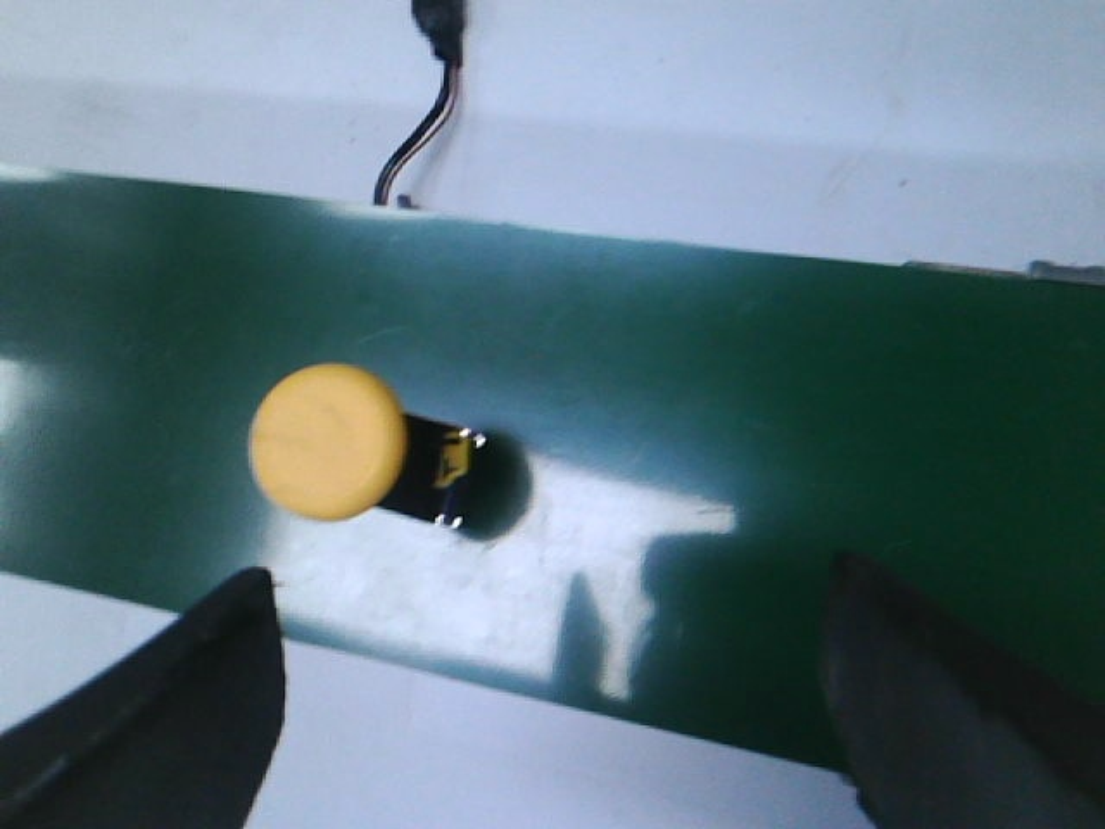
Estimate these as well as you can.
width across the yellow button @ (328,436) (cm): 2.9
